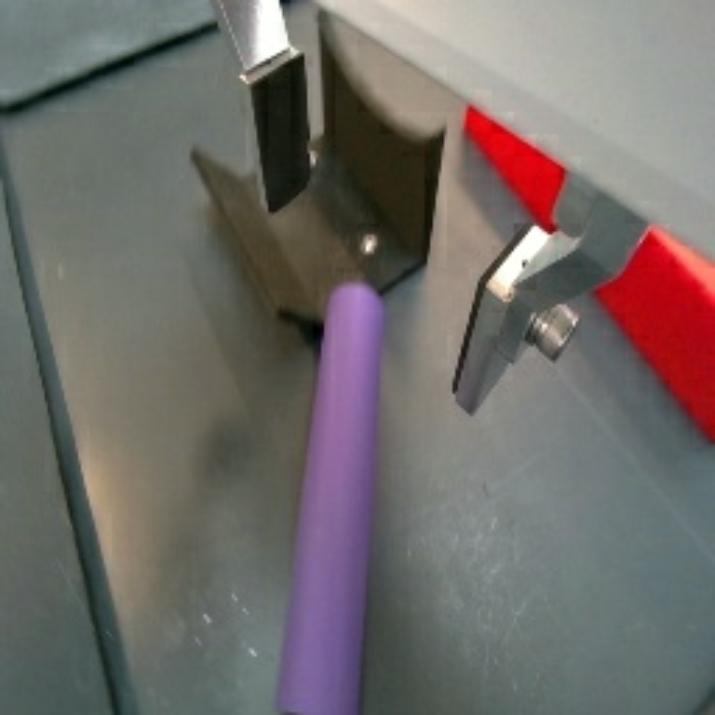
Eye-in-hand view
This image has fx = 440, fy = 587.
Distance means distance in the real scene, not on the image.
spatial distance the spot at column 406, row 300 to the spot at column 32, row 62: 0.350m
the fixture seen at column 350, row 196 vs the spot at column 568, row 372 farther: The fixture seen at column 350, row 196
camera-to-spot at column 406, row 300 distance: 0.270m
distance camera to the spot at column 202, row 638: 0.192m
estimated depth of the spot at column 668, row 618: 0.191m
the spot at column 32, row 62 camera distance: 0.359m
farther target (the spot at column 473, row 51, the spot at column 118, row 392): The spot at column 118, row 392
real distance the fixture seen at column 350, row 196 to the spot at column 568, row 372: 0.161m
